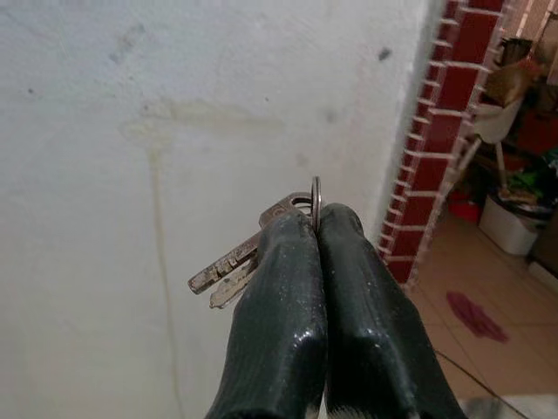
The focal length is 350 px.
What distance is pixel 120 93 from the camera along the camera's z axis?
1.184 ft

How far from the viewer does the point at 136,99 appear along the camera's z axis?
0.365 metres

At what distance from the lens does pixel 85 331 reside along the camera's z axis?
0.491 m

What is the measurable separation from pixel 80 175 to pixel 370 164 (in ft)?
1.092

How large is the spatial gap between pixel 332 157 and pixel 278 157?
0.064 meters

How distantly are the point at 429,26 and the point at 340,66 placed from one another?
95mm

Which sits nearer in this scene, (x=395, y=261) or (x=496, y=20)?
(x=496, y=20)

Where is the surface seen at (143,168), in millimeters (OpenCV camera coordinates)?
(-152, -42, 401)

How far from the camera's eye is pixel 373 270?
0.221 feet

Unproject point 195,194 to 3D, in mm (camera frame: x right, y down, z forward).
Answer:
(-98, -14, 423)

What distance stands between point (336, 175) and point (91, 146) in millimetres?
276

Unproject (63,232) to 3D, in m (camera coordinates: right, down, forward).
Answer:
(-0.257, 0.032, 0.424)

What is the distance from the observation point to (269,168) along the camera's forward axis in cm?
41.7

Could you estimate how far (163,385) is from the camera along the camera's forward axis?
1.825 feet

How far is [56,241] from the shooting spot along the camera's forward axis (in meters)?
0.428

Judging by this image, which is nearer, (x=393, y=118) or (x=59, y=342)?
(x=393, y=118)

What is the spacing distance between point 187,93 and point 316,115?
0.141 meters

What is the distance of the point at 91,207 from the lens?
415mm

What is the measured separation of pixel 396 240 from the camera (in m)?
0.445

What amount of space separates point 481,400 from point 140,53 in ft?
3.763

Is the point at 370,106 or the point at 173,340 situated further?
the point at 173,340
